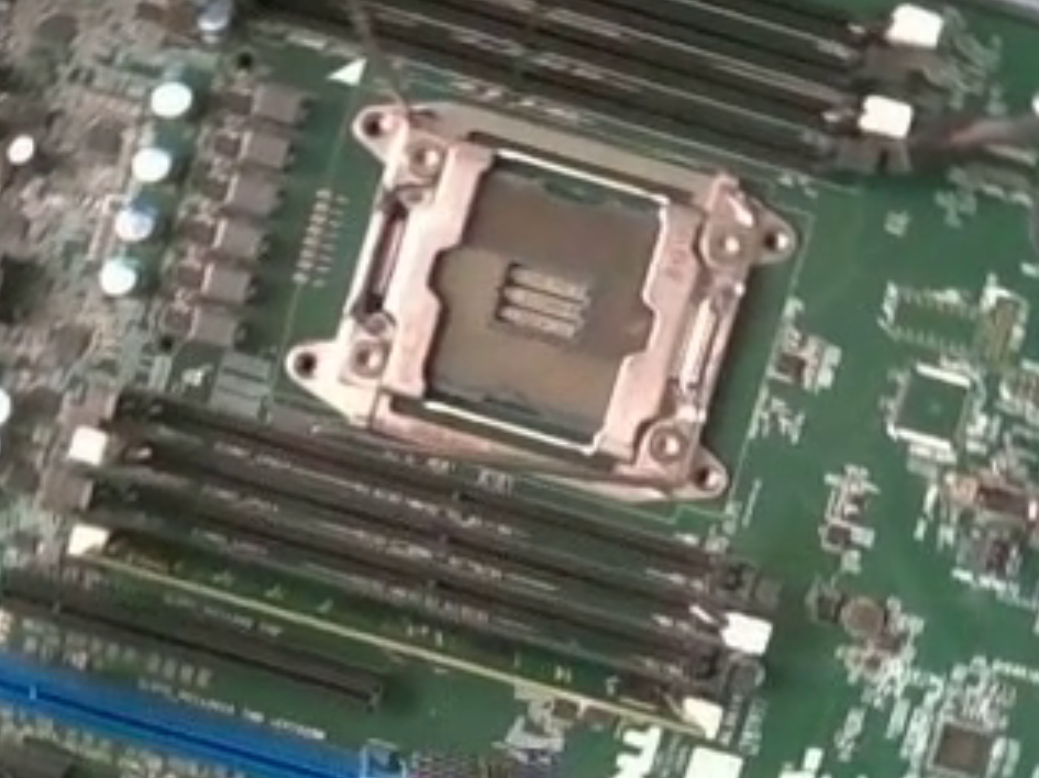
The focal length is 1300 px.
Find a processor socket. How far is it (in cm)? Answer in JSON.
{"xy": [552, 278], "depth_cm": 29.5}
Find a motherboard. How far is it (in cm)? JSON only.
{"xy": [443, 328], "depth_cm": 29.5}
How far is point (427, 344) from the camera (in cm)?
29.1
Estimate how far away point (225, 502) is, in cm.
29.8
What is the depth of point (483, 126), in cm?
29.4
